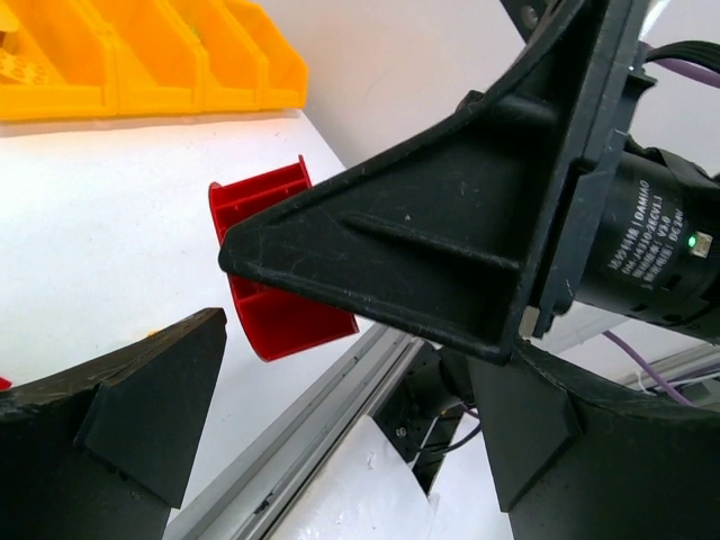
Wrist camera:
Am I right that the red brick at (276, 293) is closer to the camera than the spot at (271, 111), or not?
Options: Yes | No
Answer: Yes
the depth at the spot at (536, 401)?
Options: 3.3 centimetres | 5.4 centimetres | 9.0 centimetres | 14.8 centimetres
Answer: 9.0 centimetres
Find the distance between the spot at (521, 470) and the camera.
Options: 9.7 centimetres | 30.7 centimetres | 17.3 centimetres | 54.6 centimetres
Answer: 9.7 centimetres
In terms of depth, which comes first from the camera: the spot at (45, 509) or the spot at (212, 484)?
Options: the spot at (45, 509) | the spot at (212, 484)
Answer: the spot at (45, 509)
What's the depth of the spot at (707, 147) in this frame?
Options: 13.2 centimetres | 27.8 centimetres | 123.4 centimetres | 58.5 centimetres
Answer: 58.5 centimetres
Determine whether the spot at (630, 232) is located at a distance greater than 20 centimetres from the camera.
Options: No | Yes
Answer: No
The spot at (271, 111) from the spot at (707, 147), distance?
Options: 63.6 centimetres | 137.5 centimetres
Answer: 63.6 centimetres
